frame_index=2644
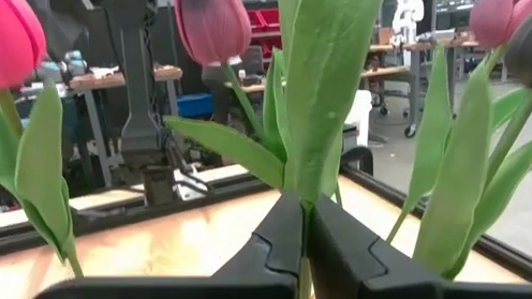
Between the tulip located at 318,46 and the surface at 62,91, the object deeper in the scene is the surface at 62,91.
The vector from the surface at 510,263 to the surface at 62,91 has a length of two hundred fifty-six centimetres.
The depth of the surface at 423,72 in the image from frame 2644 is three hundred sixty-five centimetres.
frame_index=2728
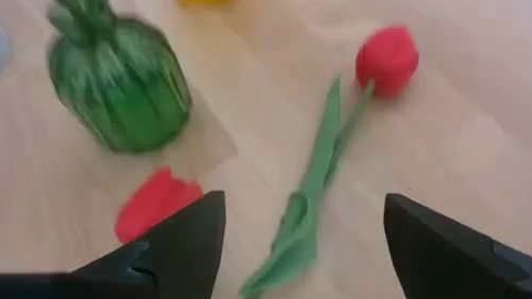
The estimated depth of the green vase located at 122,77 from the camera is sixteen centimetres.
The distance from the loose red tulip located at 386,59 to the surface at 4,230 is twenty-three centimetres.
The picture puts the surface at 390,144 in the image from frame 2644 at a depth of three hundred forty-six centimetres.
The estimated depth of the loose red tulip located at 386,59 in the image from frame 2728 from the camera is nineteen centimetres.
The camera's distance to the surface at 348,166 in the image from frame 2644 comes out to seventy-two centimetres.
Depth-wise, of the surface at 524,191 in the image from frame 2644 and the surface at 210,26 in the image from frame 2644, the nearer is the surface at 210,26 in the image from frame 2644.
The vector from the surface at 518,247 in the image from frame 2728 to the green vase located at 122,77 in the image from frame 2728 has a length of twenty-one centimetres.
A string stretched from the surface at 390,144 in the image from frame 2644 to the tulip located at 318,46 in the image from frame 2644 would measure three hundred sixty centimetres.
